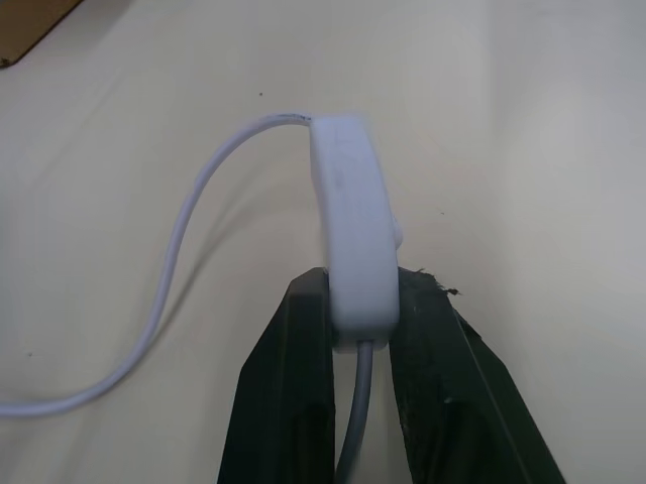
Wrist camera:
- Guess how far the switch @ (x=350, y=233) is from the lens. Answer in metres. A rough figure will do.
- Approximately 0.08 m.
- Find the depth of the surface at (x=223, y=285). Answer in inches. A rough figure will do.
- Close to 6 in.
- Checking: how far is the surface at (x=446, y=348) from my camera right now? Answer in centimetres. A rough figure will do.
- Estimated at 7 cm.
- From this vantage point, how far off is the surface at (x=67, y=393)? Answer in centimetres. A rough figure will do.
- It's roughly 14 cm from the lens.
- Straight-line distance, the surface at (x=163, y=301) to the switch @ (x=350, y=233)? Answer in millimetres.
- Around 97 mm.
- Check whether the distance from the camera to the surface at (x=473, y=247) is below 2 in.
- no
